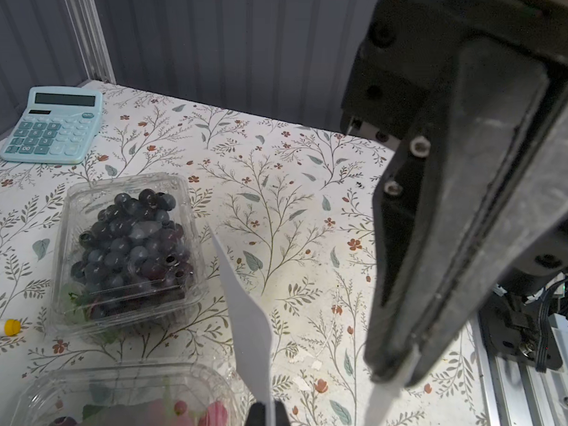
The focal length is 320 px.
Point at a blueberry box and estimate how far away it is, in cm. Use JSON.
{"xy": [129, 253], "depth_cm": 30.6}
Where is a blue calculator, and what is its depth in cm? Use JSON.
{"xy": [56, 128], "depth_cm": 49.7}
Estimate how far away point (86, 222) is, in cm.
33.4
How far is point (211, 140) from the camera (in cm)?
54.3
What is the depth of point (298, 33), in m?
0.554
